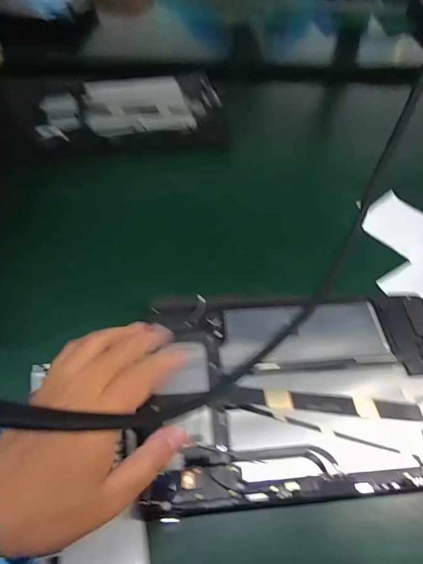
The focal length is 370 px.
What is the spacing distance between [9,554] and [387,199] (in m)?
0.450

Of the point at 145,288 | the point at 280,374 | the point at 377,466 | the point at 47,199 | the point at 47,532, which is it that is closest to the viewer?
the point at 47,532

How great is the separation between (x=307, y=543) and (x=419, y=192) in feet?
2.104

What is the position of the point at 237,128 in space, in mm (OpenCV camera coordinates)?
(61, -360, 895)

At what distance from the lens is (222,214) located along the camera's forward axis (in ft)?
1.660

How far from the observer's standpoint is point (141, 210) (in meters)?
0.476

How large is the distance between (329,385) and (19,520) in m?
0.210

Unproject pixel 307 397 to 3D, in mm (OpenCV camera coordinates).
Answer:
(71, 86, 264)

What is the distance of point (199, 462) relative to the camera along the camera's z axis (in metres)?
0.236

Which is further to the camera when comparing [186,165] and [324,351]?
[186,165]

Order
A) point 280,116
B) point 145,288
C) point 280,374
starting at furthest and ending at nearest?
point 280,116 → point 145,288 → point 280,374

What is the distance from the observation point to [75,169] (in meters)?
0.436

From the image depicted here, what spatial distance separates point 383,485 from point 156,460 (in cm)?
15.3

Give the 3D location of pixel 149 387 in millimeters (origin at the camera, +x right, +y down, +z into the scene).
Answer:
(-33, 57, 195)

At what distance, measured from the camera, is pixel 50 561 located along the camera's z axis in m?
0.207

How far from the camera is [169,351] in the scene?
0.222 meters

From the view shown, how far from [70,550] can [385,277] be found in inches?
13.32

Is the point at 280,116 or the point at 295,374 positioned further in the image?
the point at 280,116

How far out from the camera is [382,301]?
0.316 meters

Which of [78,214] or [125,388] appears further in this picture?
[78,214]

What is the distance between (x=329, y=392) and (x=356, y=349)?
0.045 meters

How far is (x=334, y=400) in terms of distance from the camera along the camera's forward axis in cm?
26.2

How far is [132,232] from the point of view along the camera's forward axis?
473 millimetres
